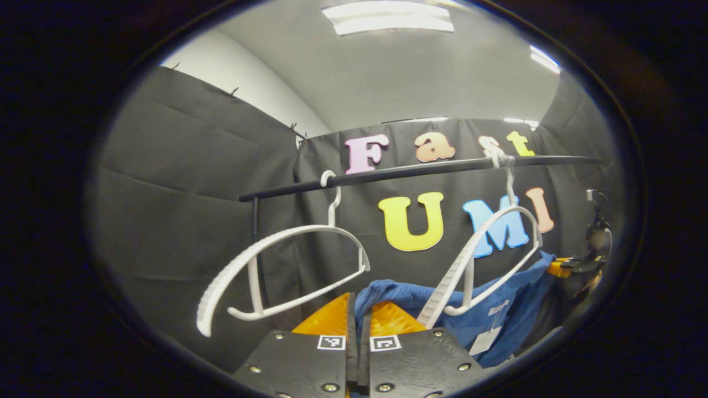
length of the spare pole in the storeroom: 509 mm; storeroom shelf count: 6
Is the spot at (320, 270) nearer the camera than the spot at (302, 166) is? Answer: yep
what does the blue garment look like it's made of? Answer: it seems to be made of fabric.
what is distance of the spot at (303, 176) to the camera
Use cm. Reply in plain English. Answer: Close to 110.2cm.
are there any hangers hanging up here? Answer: yes, there are white hangers hanging up.
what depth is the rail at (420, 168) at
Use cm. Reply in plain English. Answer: 22.8cm from the camera.
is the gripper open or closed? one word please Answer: closed
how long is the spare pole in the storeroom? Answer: 509 mm
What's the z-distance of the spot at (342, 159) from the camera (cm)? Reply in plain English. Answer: Its depth is about 110.3cm.
